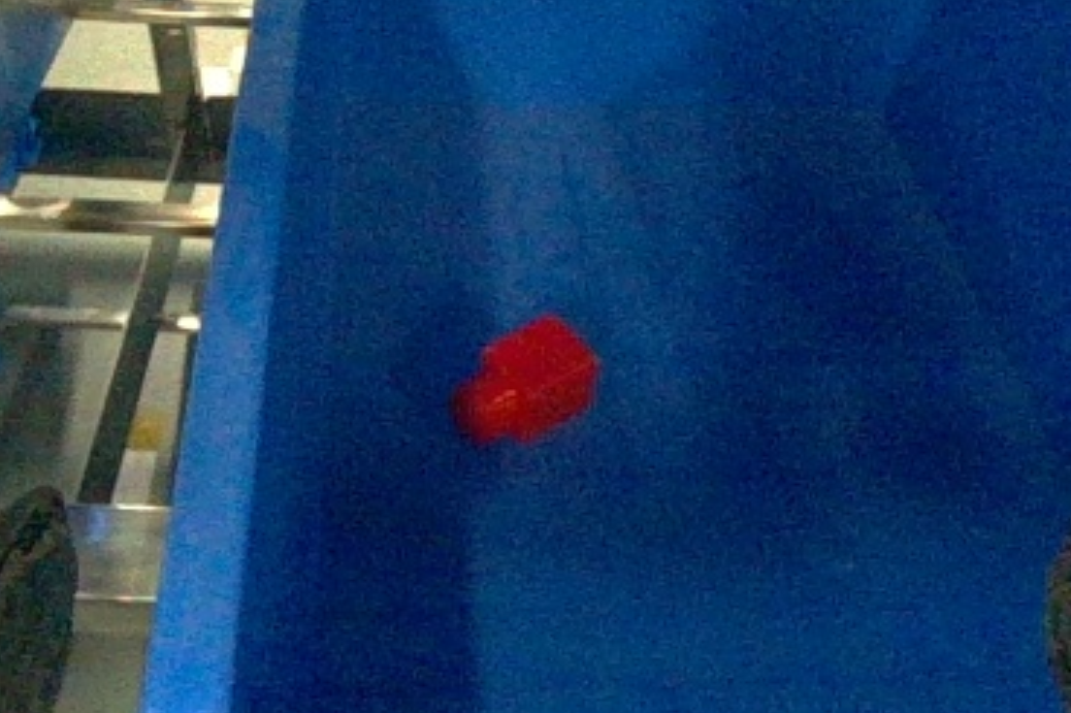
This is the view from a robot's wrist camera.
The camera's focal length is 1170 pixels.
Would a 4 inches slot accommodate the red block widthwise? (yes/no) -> Yes
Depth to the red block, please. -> 18.2 inches
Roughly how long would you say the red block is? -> 2.5 inches
